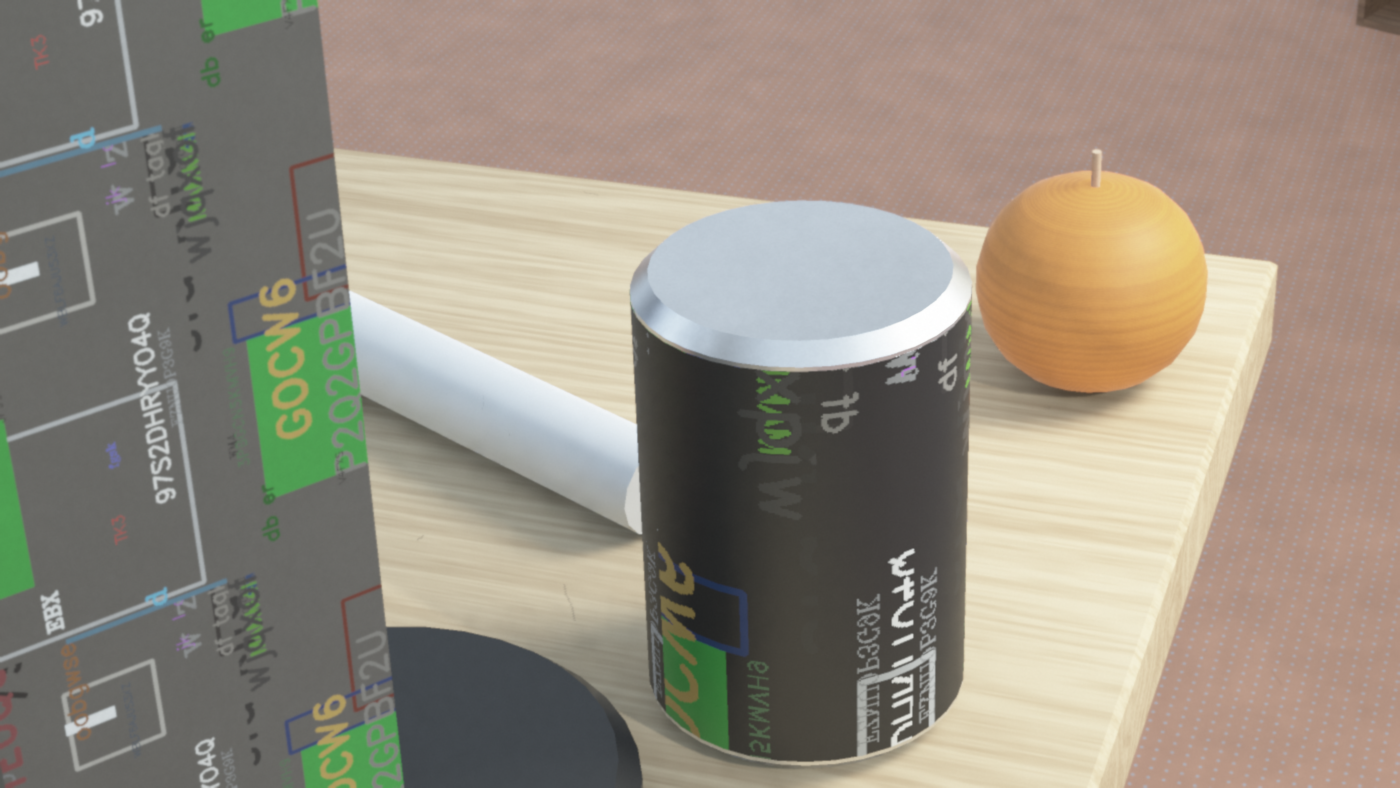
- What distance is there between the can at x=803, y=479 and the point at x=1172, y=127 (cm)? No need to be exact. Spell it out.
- one hundred eighty-five centimetres
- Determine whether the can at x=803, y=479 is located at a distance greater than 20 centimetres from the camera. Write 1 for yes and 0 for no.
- 1
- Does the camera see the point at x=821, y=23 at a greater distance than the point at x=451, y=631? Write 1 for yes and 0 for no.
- 1
